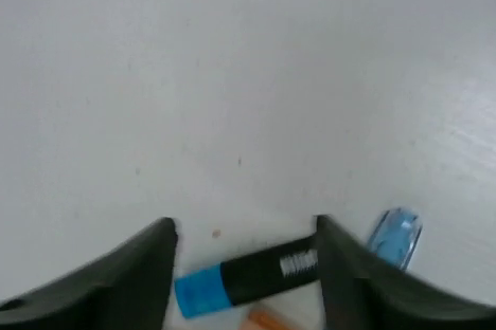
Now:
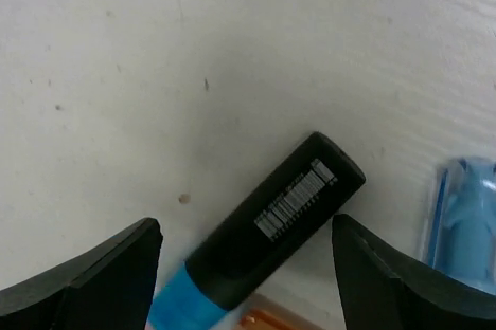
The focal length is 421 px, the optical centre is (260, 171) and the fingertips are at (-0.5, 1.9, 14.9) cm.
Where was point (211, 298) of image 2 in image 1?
[228, 292]
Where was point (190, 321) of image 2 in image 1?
[205, 302]
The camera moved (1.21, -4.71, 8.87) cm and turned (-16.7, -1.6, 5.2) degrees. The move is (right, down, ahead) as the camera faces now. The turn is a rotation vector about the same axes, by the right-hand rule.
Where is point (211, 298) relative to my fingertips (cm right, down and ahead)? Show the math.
In image 1: (228, 292)
Lens distortion: small
Corrected for the turn = (228, 292) rotated by (16.7, 1.6, -5.2) degrees = (246, 168)
Disparity in y = 168 − 298 = -130 px
Pixels from centre = 168 − 171 = -3 px
Depth = (focal length × move down − pixels from centre × move ahead) ÷ disparity = (421 × (-4.71) − (-3) × 8.87) ÷ (-130) = (-1982.91 − (-26.61)) ÷ (-130) = -1956.3 ÷ (-130) = 15.0 cm
Right of the camera = (x − centre x) × depth ÷ focal length = (211 − 260) × 15.0 ÷ 421 = -1.7 cm
Down from the camera = (y − centre y) × depth ÷ focal length = (298 − 171) × 15.0 ÷ 421 = 4.5 cm
From the fingertips = (right, down, depth) − fingertips = (-1.7, 4.5, 15.0) − (-0.5, 1.9, 14.9) = (-1.2, 2.6, 0.1) cm
If I closed now, would that point be between the fingertips? maybe
